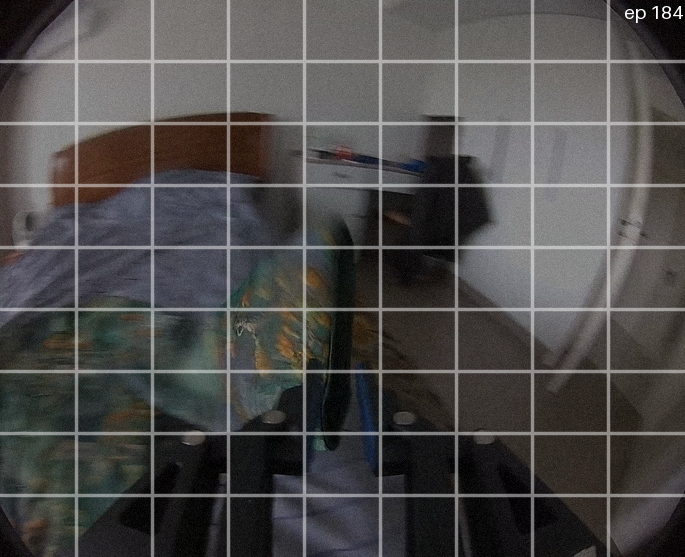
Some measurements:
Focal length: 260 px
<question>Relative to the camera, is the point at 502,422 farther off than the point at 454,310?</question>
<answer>no</answer>
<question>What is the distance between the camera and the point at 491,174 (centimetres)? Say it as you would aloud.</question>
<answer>one hundred fifty-two centimetres</answer>
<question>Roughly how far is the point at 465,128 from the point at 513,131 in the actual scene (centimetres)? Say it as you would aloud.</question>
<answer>forty-seven centimetres</answer>
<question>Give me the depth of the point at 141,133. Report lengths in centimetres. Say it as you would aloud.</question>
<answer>one hundred sixteen centimetres</answer>
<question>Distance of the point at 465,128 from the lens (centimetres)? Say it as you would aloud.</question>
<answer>one hundred sixty-two centimetres</answer>
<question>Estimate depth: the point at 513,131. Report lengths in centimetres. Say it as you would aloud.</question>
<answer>one hundred twenty-four centimetres</answer>
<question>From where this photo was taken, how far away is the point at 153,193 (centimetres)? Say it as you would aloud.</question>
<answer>one hundred thirteen centimetres</answer>
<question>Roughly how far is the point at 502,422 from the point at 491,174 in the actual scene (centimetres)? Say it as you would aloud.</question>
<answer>one hundred sixty-one centimetres</answer>
